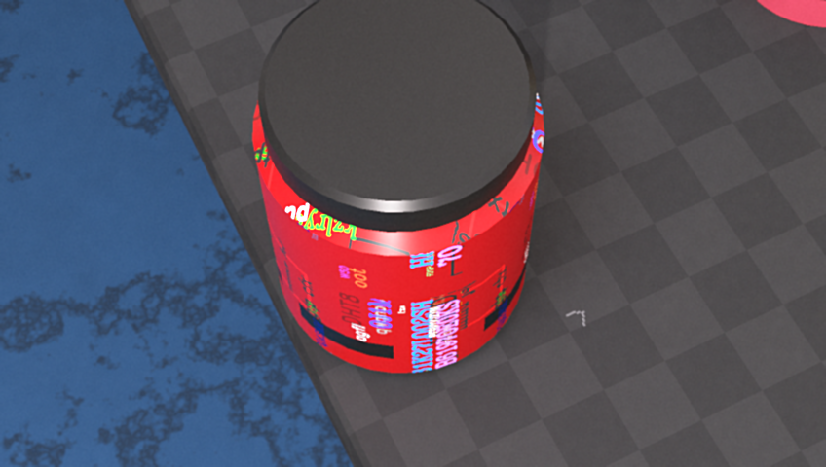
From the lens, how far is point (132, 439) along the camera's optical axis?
1223 millimetres

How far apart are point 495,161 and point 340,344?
10.0 centimetres

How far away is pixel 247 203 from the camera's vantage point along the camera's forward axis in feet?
1.624

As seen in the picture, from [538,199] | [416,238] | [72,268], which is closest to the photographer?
[416,238]

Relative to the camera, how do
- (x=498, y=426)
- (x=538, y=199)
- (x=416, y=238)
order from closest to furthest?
(x=416, y=238)
(x=498, y=426)
(x=538, y=199)

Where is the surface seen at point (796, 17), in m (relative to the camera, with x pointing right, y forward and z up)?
(0.137, 0.526, 0.077)

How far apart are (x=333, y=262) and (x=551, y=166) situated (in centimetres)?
12.5

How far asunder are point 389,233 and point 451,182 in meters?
0.023

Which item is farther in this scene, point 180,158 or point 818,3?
point 180,158

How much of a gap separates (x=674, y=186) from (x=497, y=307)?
8.9 cm

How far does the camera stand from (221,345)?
126.2 centimetres

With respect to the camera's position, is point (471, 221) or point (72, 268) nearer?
point (471, 221)

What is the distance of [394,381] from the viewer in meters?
0.465

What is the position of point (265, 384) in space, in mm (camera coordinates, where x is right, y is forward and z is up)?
(-124, 1245, -128)

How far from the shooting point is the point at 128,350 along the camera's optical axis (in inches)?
49.63

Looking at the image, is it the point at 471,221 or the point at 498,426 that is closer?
the point at 471,221

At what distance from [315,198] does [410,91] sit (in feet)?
0.125

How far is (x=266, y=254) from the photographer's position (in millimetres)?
486

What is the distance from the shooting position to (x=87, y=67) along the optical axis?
1397 millimetres

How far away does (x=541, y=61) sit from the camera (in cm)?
52.1

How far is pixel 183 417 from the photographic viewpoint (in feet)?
4.042

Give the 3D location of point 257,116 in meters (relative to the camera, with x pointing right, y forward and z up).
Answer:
(-0.043, 0.408, 0.032)

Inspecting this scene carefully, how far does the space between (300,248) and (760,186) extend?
0.174m
